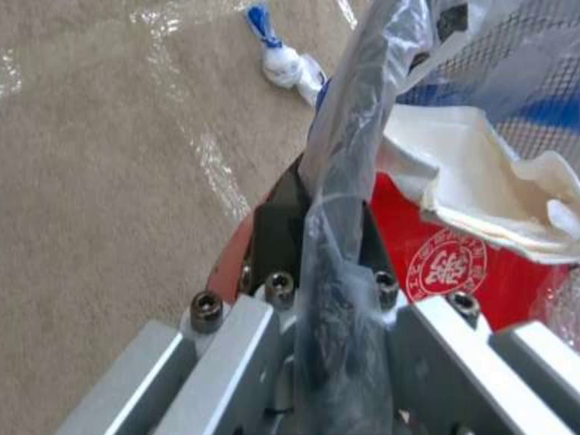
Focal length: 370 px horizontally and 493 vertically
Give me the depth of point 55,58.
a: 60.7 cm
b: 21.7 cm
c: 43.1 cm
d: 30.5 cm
c
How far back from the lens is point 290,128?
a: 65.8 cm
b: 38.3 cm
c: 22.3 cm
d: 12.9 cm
a
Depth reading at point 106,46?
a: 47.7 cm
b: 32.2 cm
a
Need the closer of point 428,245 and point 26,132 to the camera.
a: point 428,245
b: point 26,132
a
